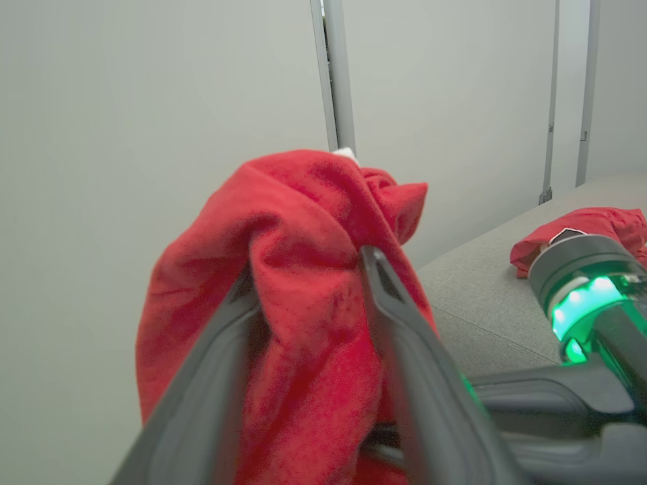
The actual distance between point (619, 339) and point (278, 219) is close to 115 millimeters.
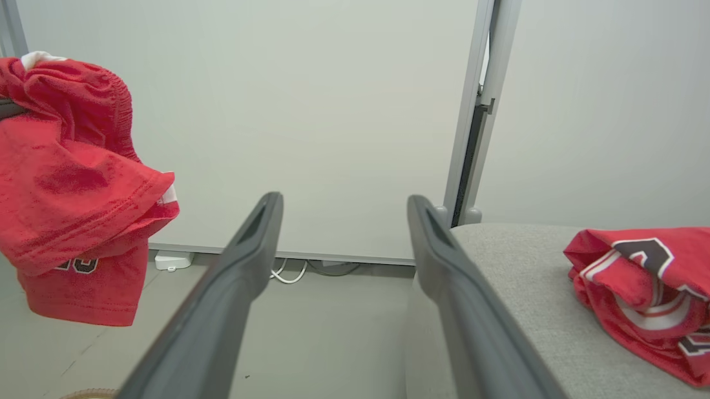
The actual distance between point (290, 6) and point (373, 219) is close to 500 millimeters.
